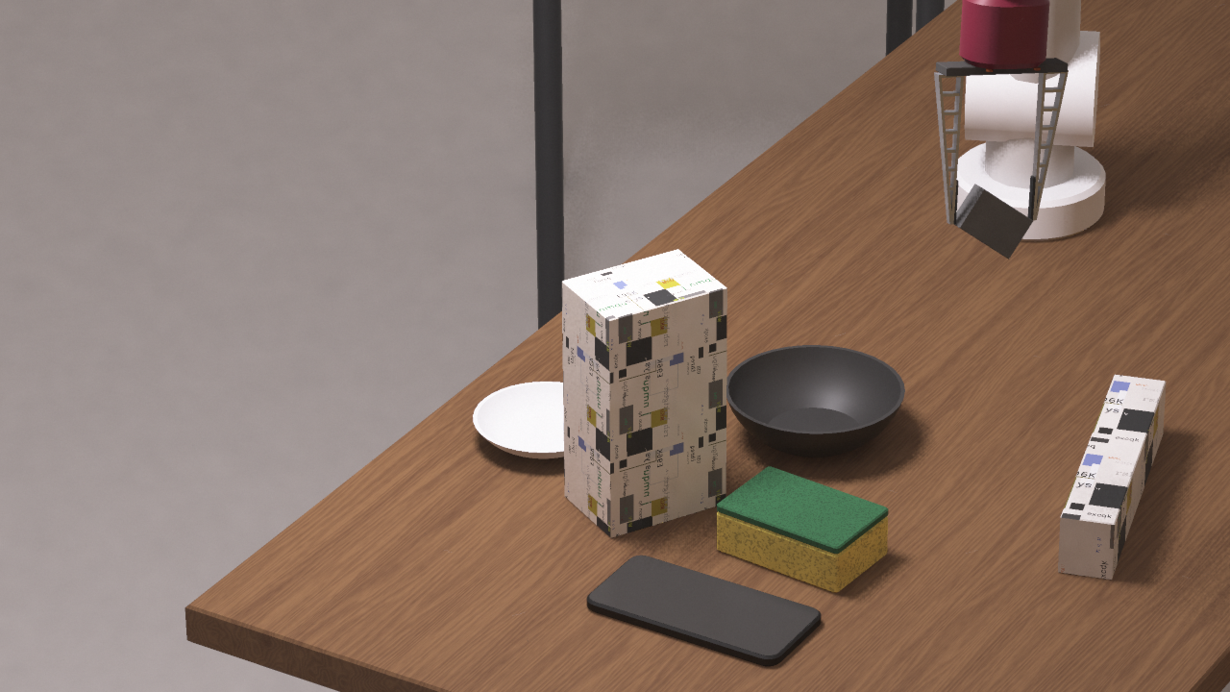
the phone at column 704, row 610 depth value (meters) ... 3.11
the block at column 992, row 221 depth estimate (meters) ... 3.08
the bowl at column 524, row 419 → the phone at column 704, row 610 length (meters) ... 0.30
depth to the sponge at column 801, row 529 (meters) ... 3.14
